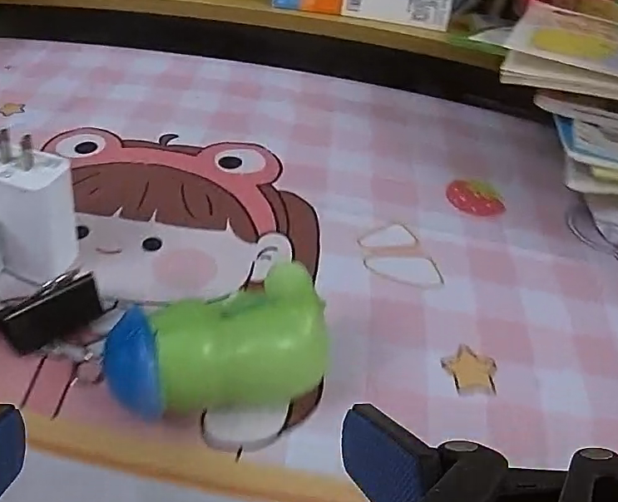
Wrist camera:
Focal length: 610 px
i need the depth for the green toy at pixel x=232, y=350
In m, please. About 0.198m.
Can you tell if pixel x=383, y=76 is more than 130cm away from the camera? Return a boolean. False
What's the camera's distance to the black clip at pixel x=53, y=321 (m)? Close to 0.230m.
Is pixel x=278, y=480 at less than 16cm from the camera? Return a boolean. False
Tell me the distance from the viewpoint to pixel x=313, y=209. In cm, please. 33.1cm or so.
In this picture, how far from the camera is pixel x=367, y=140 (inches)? It's 15.8in away.
